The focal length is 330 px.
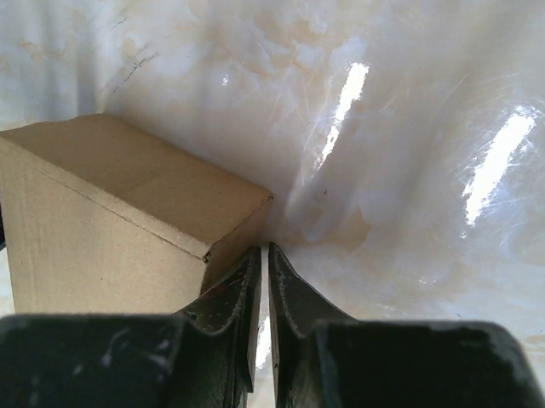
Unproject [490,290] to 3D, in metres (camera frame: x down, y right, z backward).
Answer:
(0.030, 0.080, -0.120)

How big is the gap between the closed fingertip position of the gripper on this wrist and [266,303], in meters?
0.032

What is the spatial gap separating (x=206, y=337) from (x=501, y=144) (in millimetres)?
106

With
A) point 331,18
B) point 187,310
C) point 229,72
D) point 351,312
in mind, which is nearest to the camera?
point 187,310

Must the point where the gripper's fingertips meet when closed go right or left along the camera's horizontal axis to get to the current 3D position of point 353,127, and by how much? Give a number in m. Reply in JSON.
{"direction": "right", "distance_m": 0.032}

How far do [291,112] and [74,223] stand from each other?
0.087 m

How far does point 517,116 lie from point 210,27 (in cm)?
10.7

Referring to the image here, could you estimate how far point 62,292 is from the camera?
0.452ft

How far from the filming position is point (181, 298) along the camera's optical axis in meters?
0.111

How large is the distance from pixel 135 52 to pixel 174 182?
0.063m

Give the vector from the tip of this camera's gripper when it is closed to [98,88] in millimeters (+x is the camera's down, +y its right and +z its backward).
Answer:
(-75, -78, -5)

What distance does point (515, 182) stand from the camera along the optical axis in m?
0.104

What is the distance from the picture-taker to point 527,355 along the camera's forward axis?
0.409 ft

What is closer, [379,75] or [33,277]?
[379,75]

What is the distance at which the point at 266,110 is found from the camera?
12.7 cm

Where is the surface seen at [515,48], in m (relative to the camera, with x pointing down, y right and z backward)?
(-0.044, 0.068, -0.092)

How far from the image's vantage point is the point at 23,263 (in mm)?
141

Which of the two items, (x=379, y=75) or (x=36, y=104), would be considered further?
(x=36, y=104)

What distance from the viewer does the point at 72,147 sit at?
12.2 centimetres

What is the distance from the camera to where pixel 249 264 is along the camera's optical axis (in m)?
0.117

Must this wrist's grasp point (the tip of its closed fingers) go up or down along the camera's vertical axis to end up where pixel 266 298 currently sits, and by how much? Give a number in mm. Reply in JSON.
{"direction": "down", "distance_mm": 25}

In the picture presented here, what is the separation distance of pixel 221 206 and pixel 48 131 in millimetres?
74

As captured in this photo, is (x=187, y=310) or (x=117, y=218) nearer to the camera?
(x=187, y=310)

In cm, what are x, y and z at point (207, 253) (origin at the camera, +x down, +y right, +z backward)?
(1.4, -1.9, -10.0)

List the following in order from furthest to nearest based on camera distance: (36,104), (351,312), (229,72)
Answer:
(36,104) > (351,312) > (229,72)

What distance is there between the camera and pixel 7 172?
119 millimetres

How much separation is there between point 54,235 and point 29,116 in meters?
0.098
